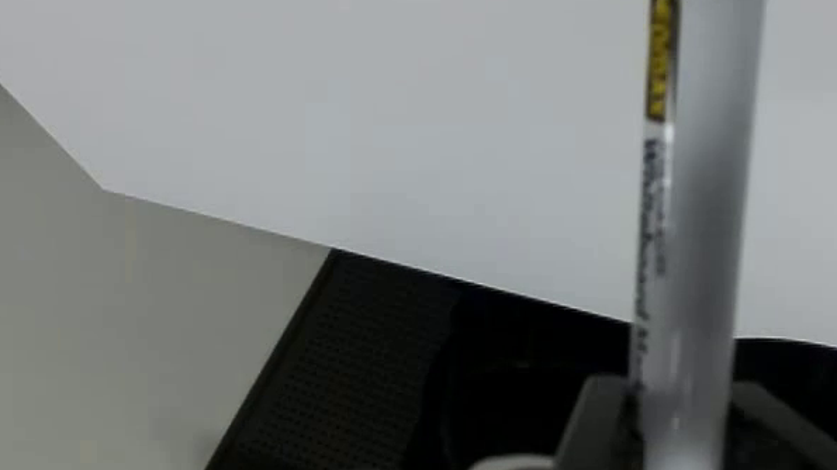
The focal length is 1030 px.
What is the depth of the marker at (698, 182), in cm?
14.0
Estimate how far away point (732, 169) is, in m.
0.140
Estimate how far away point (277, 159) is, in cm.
60.3
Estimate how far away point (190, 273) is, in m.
1.223
